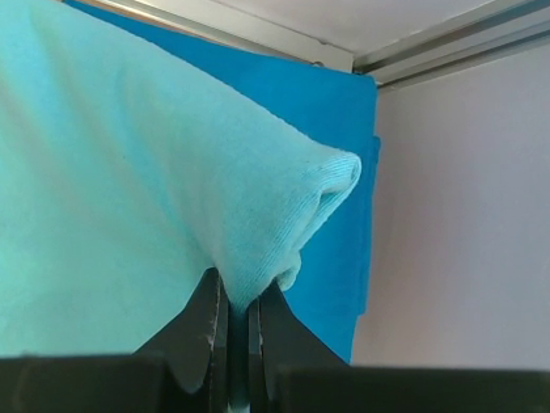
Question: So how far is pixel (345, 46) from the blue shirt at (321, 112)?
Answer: around 0.131 m

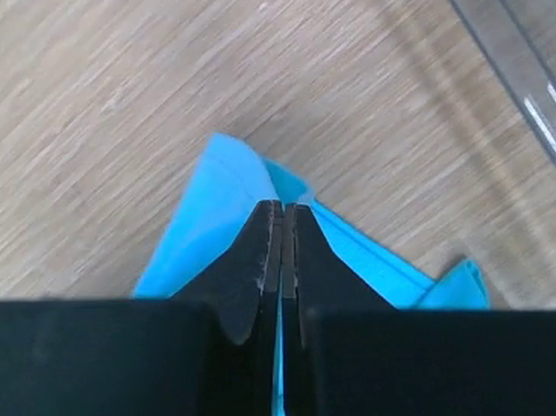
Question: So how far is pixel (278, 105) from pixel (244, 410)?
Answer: around 0.254 m

